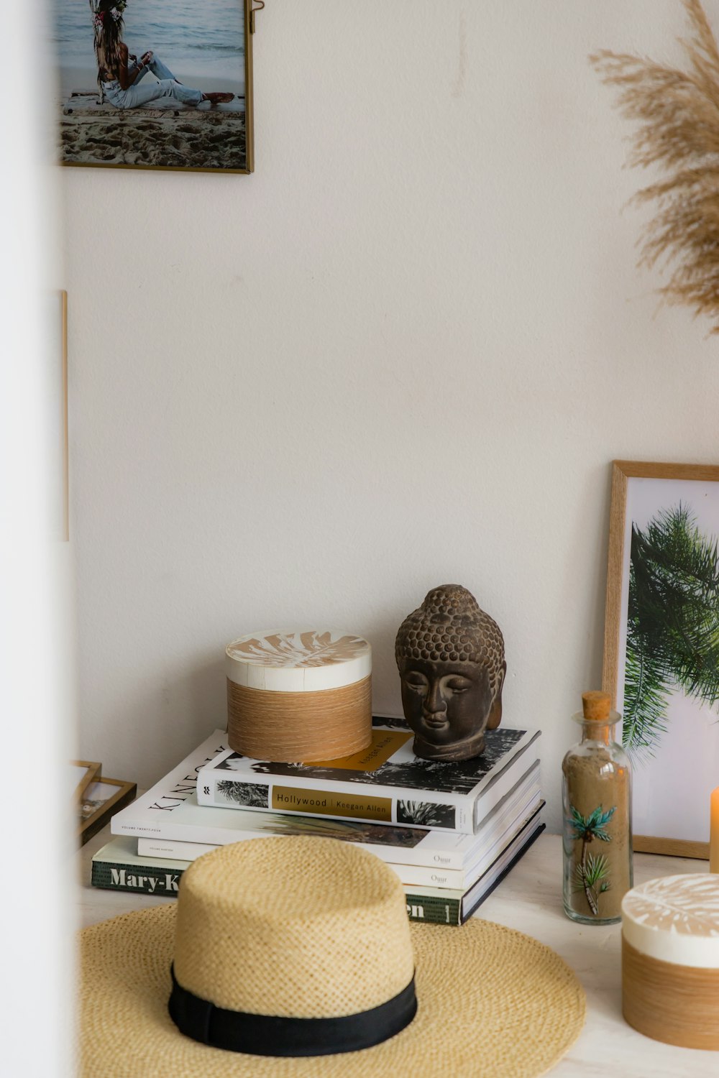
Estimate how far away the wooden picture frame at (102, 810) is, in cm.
227.1
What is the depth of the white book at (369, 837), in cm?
208.5
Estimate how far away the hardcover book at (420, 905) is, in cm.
209.6
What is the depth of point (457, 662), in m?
2.128
